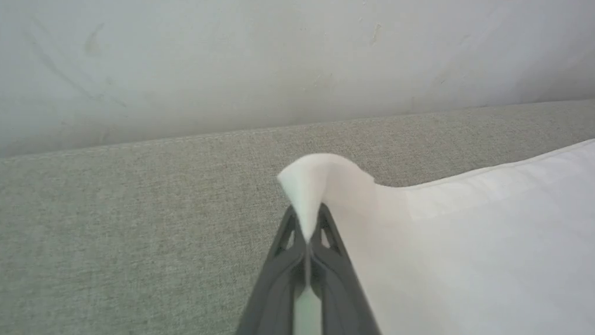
Point (470, 288) appears at a camera distance of 15.3 cm.
distance from point (501, 293) to point (14, 9) is roughly 35.0 cm
Between point (470, 288) and point (415, 252), the distance is 3.5 cm.
